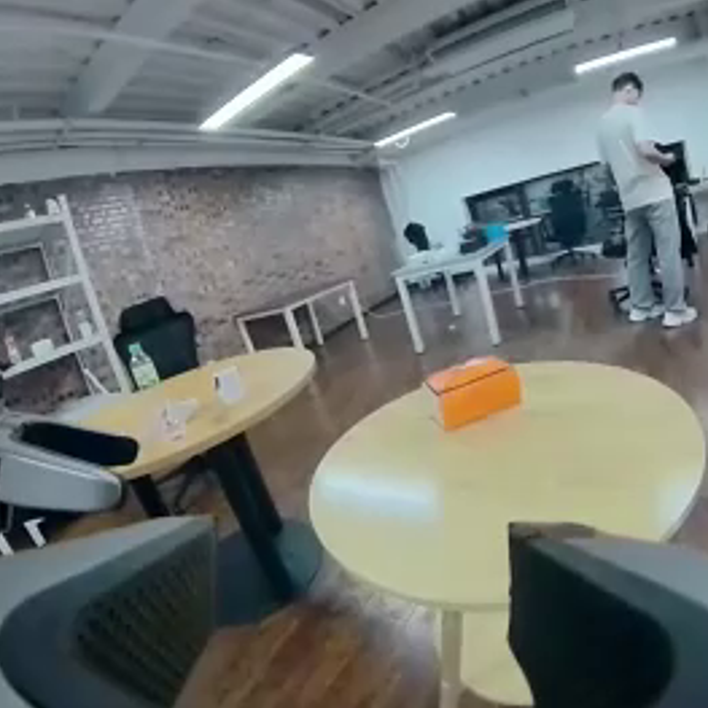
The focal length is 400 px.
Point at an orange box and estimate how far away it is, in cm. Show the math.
Position in the image: (469, 391)
Endpoints: (437, 405), (514, 372)
Apparent size = sqrt((514 - 437)**2 + (405 - 372)**2) = 84 px
Real size ~ 14.5 cm
Depth = focal length * real size / apparent size = 400 * 14.5 / 84 = 69.0 cm
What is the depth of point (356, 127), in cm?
573.0
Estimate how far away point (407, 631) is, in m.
0.997
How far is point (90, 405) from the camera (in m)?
2.434
